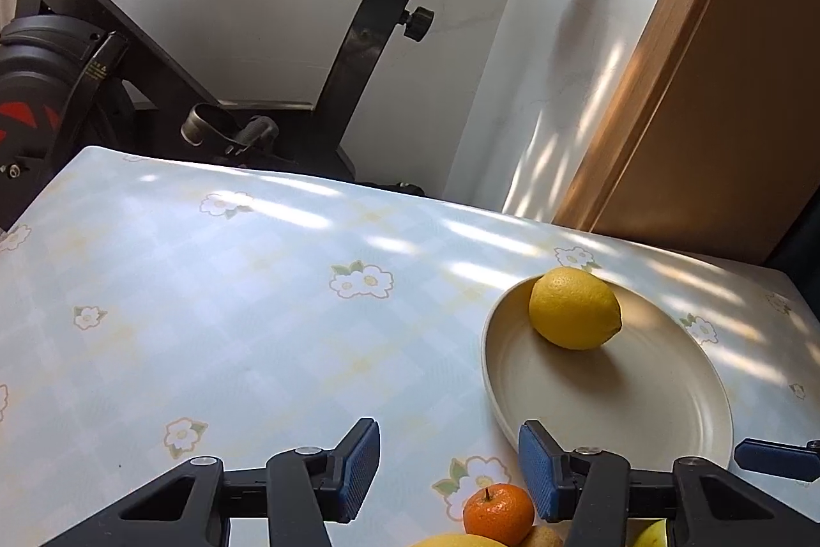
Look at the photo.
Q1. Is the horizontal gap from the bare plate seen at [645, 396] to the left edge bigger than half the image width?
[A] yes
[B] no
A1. A

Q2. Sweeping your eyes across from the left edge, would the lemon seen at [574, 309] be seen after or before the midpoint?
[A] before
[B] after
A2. B

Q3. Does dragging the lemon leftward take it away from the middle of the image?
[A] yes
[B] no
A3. B

